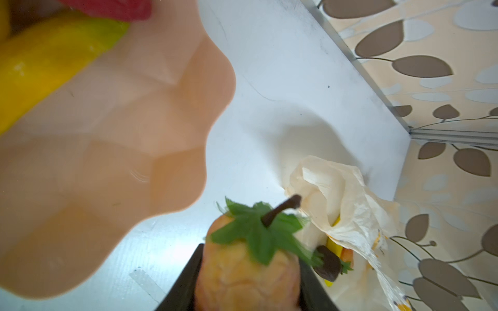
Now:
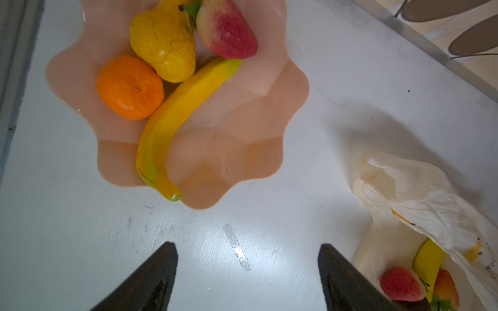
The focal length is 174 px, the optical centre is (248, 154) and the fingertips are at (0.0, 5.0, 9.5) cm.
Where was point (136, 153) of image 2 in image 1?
out of view
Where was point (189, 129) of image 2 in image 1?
[31, 139]
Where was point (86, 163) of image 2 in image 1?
out of view
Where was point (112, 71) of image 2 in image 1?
out of view
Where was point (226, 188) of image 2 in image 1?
[120, 235]
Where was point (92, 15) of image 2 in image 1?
out of view
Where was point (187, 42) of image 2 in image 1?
out of view
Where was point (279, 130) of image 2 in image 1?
[200, 137]
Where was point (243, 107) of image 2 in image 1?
[142, 101]
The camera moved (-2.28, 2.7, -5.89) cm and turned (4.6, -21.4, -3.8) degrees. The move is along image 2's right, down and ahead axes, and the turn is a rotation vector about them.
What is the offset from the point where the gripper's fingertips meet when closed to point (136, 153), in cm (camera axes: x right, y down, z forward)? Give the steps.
Same point in image 1: out of view, so can't triangulate
Depth by eye: about 18.7 cm
Right of the camera = (x - centre x) * depth / focal length = (136 - 248) * 18.7 / 174 = -12.0 cm
Down from the camera = (y - centre y) * depth / focal length = (153 - 154) * 18.7 / 174 = -0.1 cm
Offset = (right, down, depth) - fingertips = (-12.0, -0.1, 18.7) - (0.0, 5.0, 9.5) = (-12.0, -5.1, 9.2) cm
Would closing now pinch that exact spot? no
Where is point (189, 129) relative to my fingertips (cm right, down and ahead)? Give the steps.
Same point in image 1: (31, 139)
Lens distortion: small
With the camera's turn undone = (31, 139) rotated by (-4.6, 21.4, 3.8) degrees = (149, 147)
Disparity in x = 149 - 189 = -40 px
Pixels from centre = 149 - 248 = -99 px
Depth = (focal length * move right - pixels from centre * move ahead) / disparity = (174 * (-2.28) - (-99) * (-5.89)) / (-40) = (-396.72 - 583.11) / (-40) = -979.83 / (-40) = 24.5 cm
Right of the camera = (x - centre x) * depth / focal length = (189 - 248) * 24.5 / 174 = -8.3 cm
Down from the camera = (y - centre y) * depth / focal length = (129 - 154) * 24.5 / 174 = -3.5 cm
Offset = (right, down, depth) - fingertips = (-8.3, -3.5, 24.5) - (0.0, 5.0, 9.5) = (-8.3, -8.5, 15.0) cm
Would closing now pinch that exact spot? no
